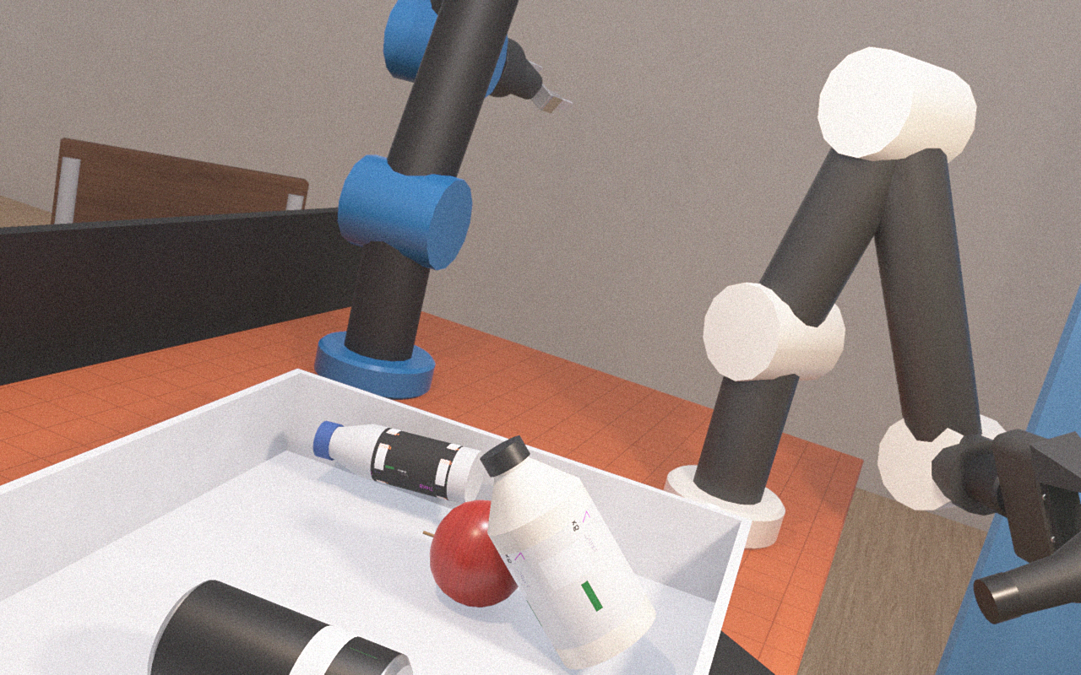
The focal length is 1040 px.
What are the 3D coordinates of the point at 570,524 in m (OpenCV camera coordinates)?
(0.019, 0.115, 0.643)

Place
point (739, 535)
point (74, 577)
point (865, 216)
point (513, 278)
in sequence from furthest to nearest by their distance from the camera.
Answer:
point (513, 278)
point (865, 216)
point (739, 535)
point (74, 577)

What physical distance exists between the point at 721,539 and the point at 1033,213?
2993 mm

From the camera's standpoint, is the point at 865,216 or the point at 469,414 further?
the point at 469,414

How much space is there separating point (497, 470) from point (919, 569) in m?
2.763

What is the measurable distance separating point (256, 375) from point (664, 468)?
435mm

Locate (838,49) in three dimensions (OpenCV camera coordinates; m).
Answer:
(0.999, -0.968, 3.497)

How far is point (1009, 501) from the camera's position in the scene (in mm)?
833

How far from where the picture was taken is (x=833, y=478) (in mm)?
1194

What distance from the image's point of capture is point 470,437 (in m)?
0.851

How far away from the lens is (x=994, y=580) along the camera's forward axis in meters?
0.679

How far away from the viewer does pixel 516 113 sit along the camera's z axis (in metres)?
3.936

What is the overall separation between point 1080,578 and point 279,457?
2.006ft

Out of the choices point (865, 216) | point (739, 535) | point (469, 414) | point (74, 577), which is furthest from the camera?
point (469, 414)

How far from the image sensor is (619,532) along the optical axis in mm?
828

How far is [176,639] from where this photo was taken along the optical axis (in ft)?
1.715

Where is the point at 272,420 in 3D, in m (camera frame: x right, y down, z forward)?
(-0.222, 0.069, 0.862)

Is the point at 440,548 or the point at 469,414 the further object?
the point at 469,414

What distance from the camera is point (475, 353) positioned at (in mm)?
1344

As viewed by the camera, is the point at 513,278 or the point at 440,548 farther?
the point at 513,278

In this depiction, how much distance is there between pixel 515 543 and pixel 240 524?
0.765 feet

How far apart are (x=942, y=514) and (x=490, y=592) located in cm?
327.1

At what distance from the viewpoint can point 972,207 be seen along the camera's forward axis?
3.423 m
